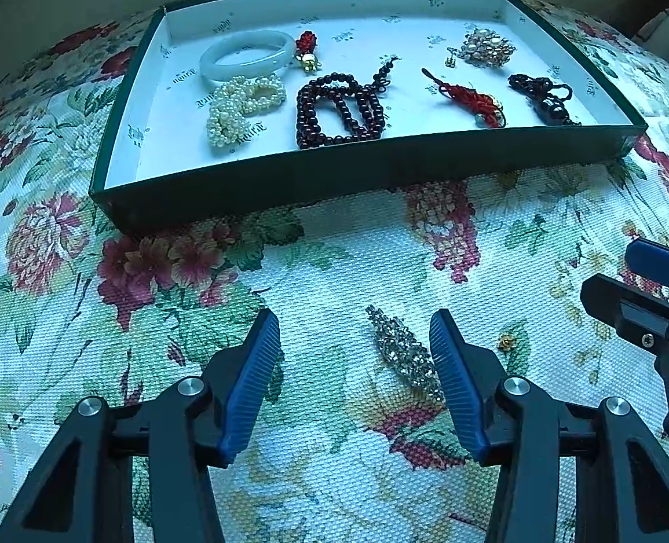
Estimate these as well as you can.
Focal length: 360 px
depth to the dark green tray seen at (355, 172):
15 centimeters
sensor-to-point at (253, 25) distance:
25 centimeters
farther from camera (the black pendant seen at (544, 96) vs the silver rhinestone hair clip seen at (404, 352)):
The black pendant
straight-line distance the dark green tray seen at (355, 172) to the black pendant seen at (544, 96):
16 centimeters
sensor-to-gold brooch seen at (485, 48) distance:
21 centimeters
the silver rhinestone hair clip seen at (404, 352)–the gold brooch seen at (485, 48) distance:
23 centimeters
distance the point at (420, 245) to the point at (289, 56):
15 centimeters
